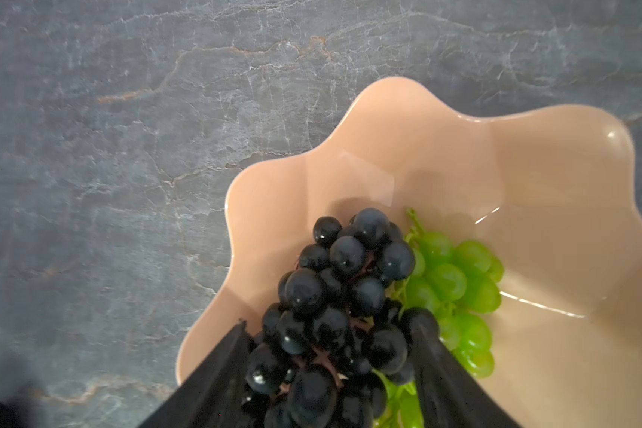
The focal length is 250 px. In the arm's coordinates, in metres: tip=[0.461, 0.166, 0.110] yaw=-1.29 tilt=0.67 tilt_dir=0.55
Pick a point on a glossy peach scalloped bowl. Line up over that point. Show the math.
Glossy peach scalloped bowl: pixel (523, 180)
Where the gripper would land: (332, 326)
Gap right in the image ≈ 0.101 m
Gap up in the image ≈ 0.065 m
Image right, in the arm's axes = (cos(yaw), sin(yaw)) = (cos(-1.29), sin(-1.29)) = (0.277, -0.961)
Image up, in the arm's axes = (-sin(yaw), cos(yaw)) = (0.961, 0.277)
Move = gap right × image right + gap up × image up = 0.101 × (0.277, -0.961) + 0.065 × (0.961, 0.277) = (0.090, -0.079) m
New position = tip + move = (0.461, 0.166) + (0.090, -0.079) = (0.551, 0.087) m
Length of the move = √(0.090² + (-0.079)²) = 0.120 m
Already lined up (within 0.02 m)? 0.120 ≥ 0.02, so no
